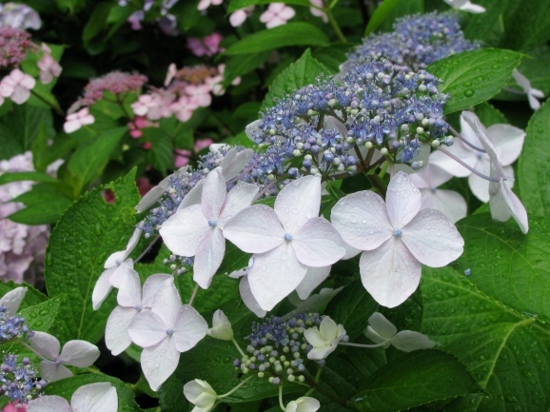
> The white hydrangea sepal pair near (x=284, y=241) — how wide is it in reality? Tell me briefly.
Best guess: 44 millimeters.
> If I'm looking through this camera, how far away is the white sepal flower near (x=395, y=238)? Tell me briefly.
314 millimeters.
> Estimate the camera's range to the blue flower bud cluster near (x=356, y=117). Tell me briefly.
Looks like 329 millimeters.
